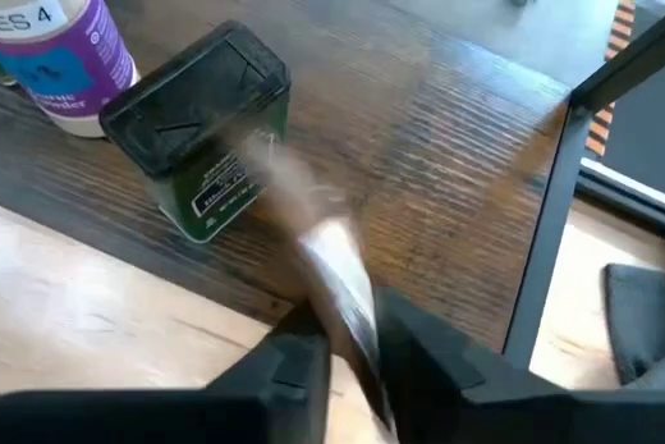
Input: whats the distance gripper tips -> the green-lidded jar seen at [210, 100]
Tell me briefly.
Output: About 7.3 centimeters from the green-lidded jar seen at [210, 100].
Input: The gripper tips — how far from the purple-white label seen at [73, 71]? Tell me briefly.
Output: About 14.3 centimeters straight-line.
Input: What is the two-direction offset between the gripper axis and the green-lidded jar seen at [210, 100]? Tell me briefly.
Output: Move 4.2 centimeters left and 4.9 centimeters up.
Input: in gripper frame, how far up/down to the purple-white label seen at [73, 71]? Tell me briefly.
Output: You'd move 5.9 centimeters up.
